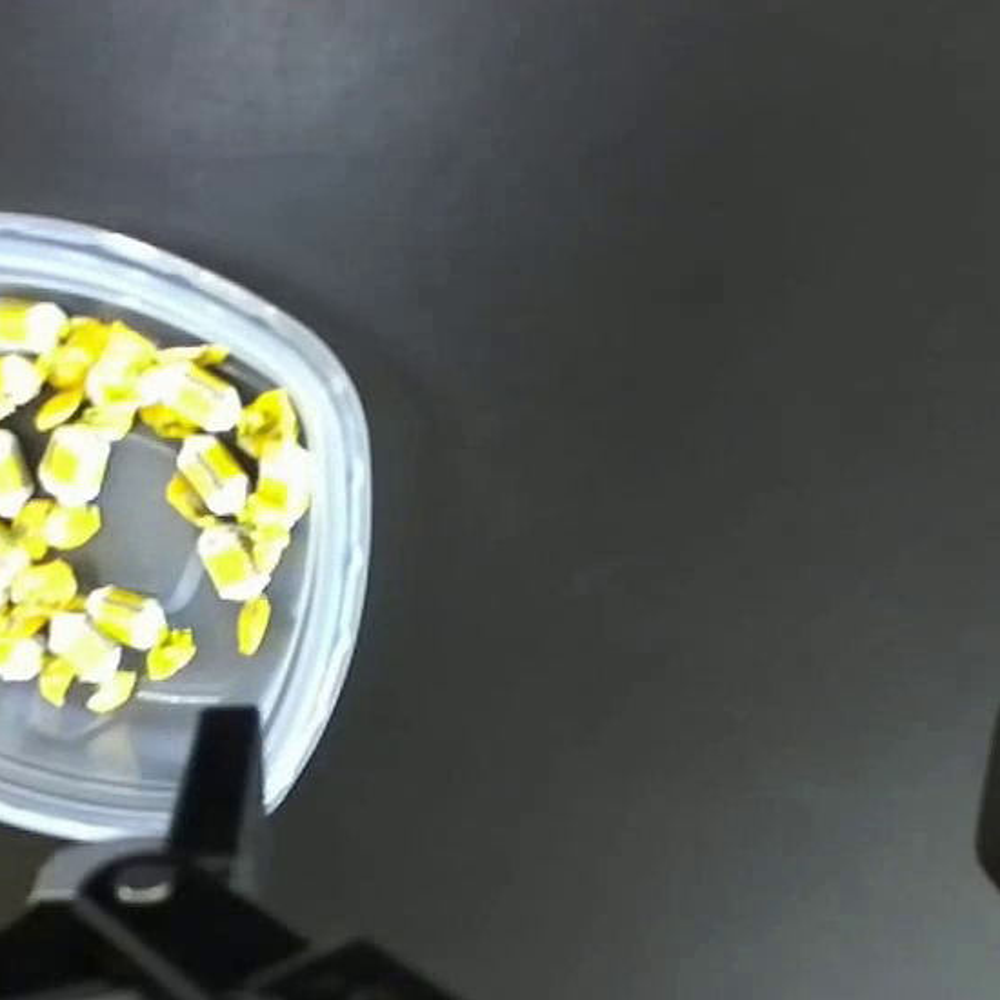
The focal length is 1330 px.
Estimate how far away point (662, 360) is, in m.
0.38
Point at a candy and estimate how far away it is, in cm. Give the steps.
Location: (208, 468)
Endpoints: (188, 439), (240, 509)
Span in pixels = sqrt((240 - 188)^2 + (509 - 439)^2) = 87 px
Real span ≈ 2.6 cm
Depth = focal length * real span / span in pixels = 1330 * 2.6 / 87 = 39.7 cm
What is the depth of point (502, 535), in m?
0.41
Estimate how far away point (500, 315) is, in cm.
38.8
